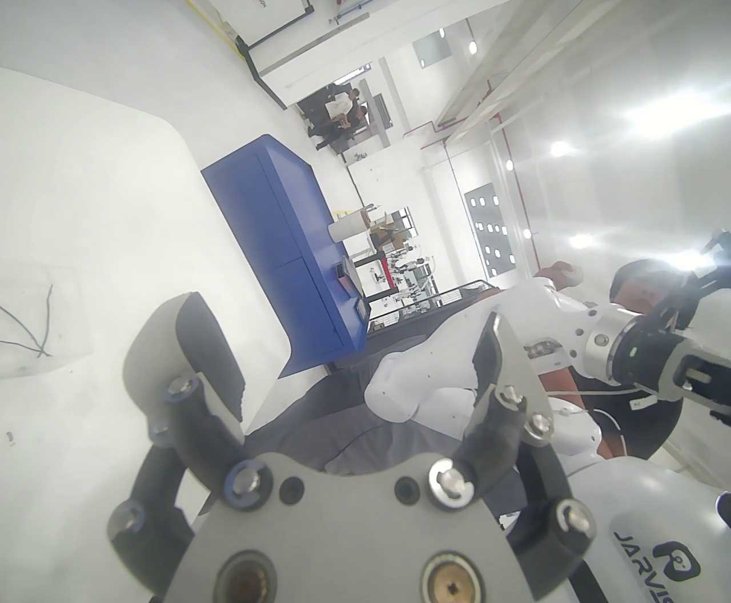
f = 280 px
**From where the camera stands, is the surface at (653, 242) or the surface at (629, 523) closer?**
The surface at (629, 523).

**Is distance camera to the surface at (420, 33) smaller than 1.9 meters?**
No.

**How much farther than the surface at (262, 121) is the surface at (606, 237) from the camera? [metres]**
0.80 meters.

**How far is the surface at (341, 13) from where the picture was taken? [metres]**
3.36 meters.

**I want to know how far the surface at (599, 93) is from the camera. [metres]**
3.57 meters.

